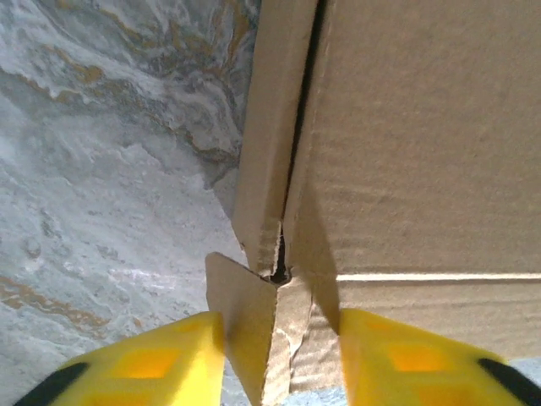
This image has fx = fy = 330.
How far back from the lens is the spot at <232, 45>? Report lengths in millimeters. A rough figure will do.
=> 111mm
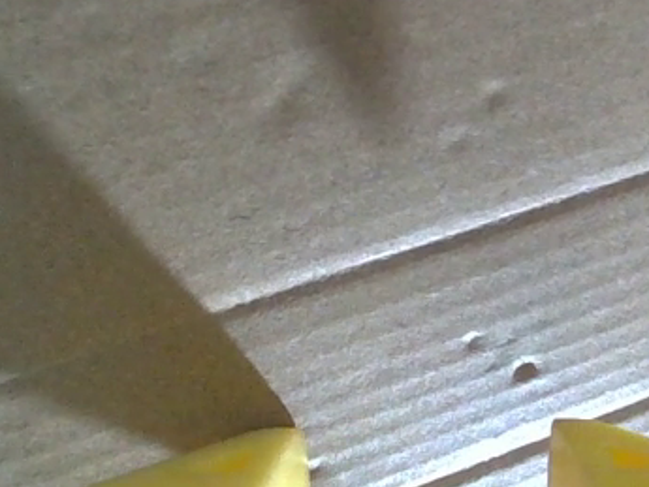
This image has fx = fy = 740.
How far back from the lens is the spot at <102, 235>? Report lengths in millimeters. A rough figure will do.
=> 75mm
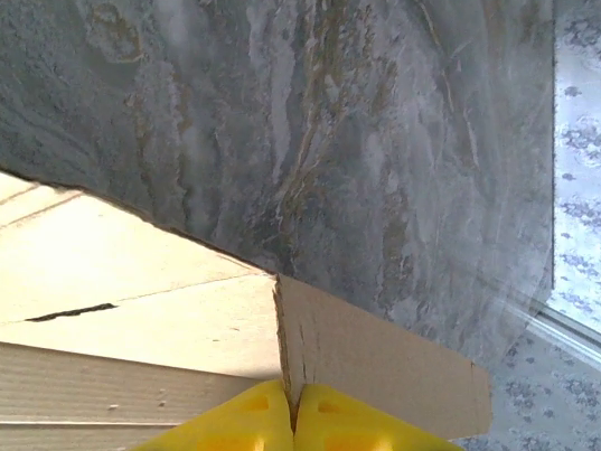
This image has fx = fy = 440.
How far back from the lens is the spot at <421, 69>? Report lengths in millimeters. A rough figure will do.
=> 278mm
